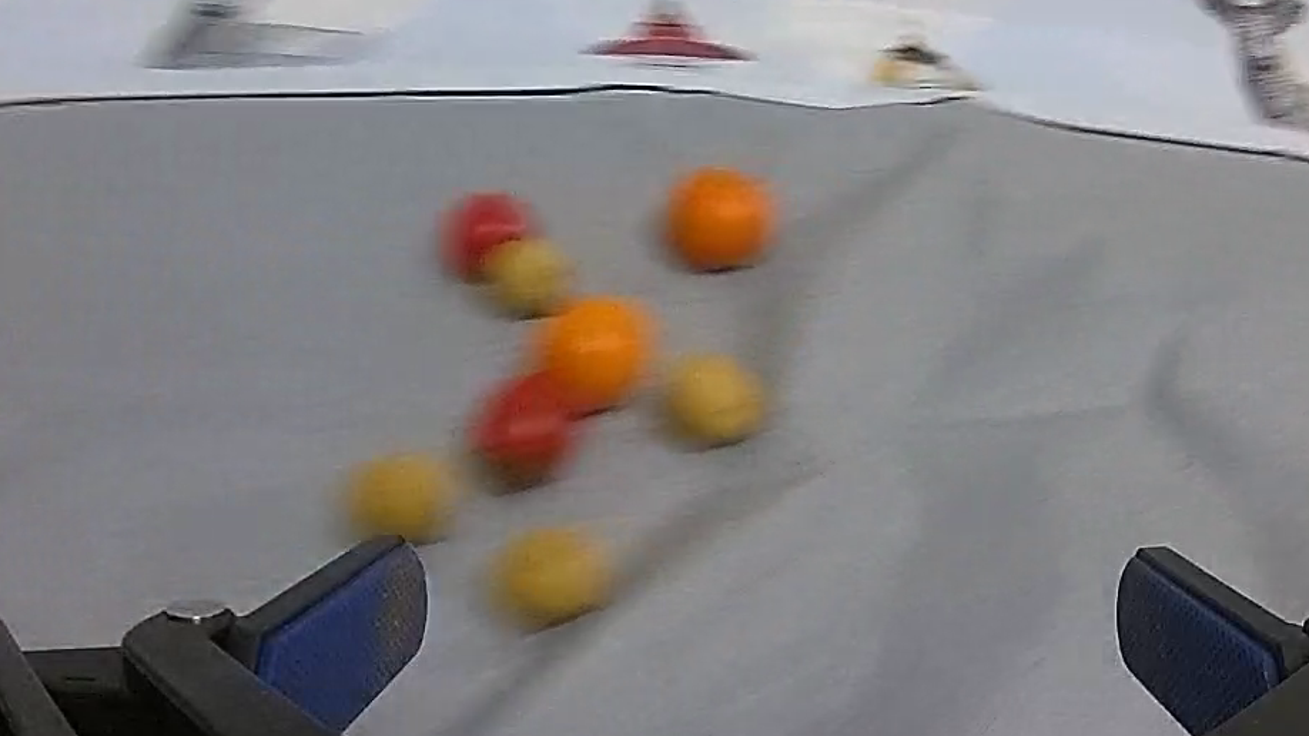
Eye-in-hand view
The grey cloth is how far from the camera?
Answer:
Approx. 360 mm.
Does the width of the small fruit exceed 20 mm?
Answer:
Yes.
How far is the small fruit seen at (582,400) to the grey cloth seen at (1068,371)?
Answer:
Approx. 165 mm.
